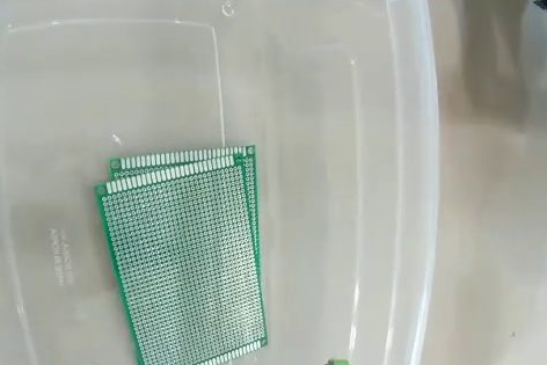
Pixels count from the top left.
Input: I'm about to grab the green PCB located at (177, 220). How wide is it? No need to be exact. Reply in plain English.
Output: Probably around 8cm.
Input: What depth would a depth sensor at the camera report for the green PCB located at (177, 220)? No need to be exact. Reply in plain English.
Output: 22cm from the camera.
